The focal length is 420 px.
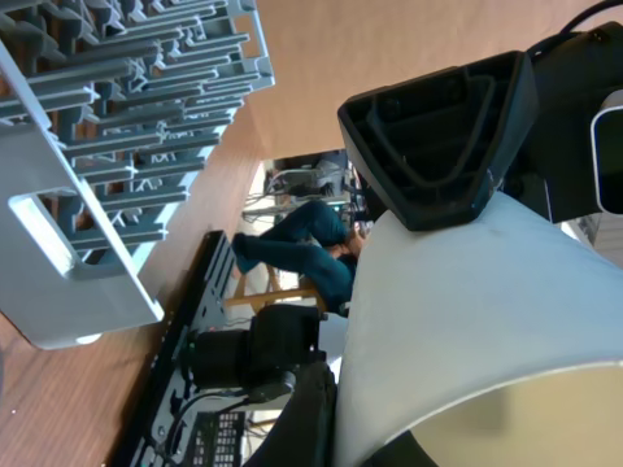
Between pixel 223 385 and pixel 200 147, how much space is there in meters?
0.253

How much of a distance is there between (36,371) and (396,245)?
1.044 feet

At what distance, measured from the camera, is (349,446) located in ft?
0.203

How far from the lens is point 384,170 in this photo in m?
0.119

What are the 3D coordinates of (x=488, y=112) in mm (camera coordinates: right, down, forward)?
(50, -34, 115)

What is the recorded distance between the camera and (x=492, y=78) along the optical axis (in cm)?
12.5

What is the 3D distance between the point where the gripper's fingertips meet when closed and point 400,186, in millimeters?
53

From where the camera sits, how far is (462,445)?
11.2 cm

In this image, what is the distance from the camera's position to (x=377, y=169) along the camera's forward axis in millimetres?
118

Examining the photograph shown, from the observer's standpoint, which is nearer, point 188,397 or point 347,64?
point 188,397

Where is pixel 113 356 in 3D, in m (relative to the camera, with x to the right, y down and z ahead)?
(-0.178, 0.111, 0.389)

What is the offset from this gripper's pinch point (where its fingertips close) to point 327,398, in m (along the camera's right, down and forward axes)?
(-0.002, -0.004, -0.019)

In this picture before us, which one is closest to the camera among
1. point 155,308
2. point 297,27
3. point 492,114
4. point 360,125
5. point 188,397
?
point 492,114

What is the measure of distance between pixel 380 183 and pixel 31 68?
1.105 ft

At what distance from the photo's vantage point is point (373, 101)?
142 millimetres

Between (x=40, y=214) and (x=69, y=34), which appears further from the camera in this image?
(x=69, y=34)

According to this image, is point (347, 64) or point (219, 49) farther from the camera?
point (347, 64)

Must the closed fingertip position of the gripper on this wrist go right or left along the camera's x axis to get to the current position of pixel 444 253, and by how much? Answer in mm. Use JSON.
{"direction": "right", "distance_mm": 21}

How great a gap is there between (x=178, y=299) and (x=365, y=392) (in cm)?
48.0

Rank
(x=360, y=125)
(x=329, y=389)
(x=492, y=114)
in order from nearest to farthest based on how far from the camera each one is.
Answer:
(x=329, y=389) → (x=492, y=114) → (x=360, y=125)

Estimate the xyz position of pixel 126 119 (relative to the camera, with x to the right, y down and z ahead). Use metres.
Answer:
(-0.175, -0.108, 0.409)

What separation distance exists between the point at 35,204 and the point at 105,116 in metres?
0.191

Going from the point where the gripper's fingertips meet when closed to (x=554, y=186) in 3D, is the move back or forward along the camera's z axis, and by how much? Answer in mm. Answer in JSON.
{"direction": "forward", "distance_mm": 83}

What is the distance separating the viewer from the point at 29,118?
221 millimetres

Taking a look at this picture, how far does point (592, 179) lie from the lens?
174mm

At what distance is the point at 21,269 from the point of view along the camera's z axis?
26.1 cm

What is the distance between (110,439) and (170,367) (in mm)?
83
